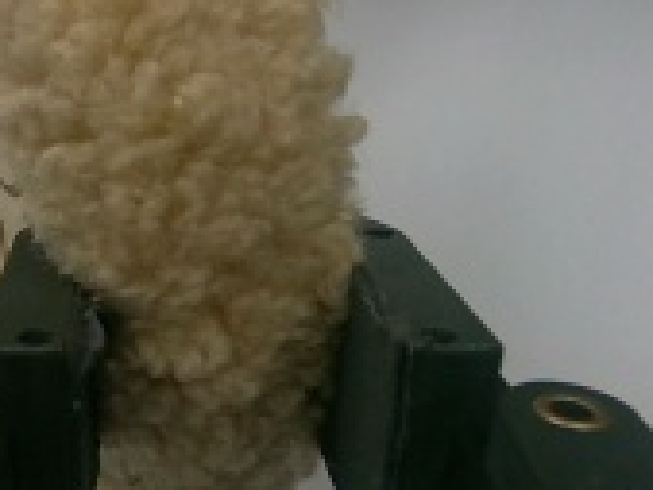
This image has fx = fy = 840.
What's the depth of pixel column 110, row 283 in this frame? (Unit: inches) 3.5 inches.
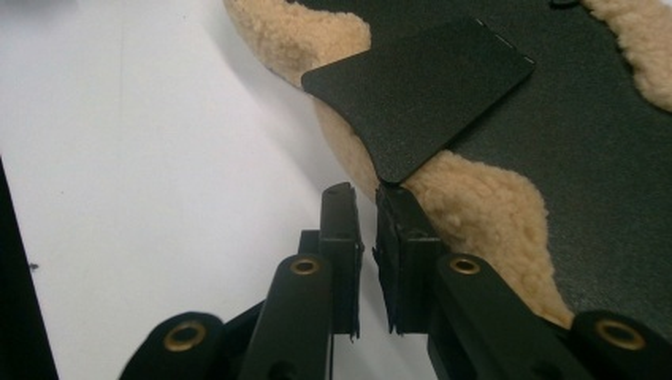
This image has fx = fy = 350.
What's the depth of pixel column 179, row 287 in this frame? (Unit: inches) 4.8 inches.
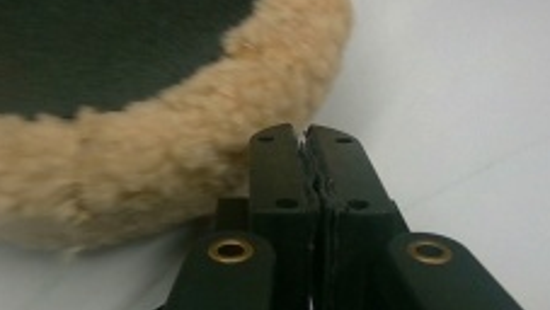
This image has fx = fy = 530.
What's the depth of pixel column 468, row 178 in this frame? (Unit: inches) 5.2 inches.
